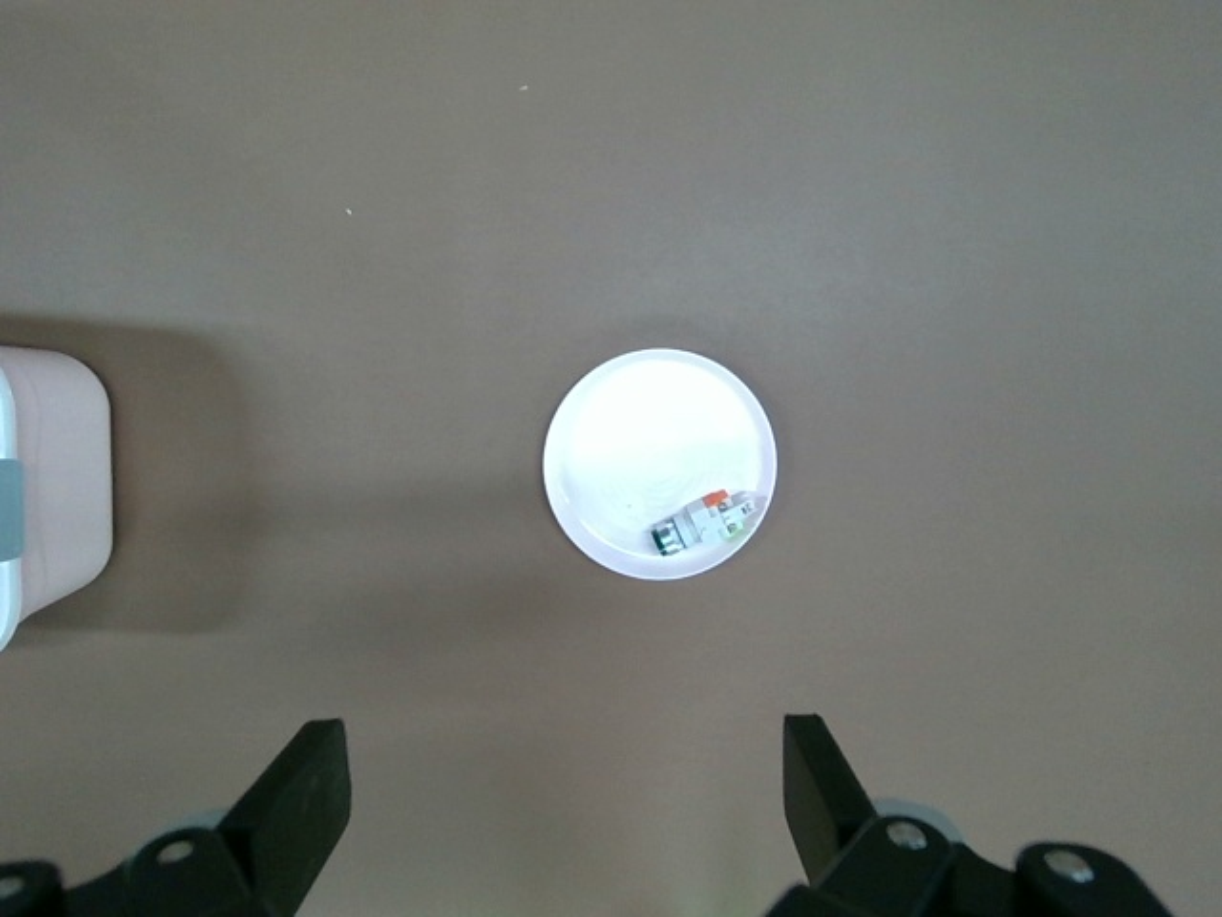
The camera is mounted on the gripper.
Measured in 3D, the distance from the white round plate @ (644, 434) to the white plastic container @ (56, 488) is 43.3 centimeters.
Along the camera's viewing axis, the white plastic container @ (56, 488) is 52.5 centimeters out.
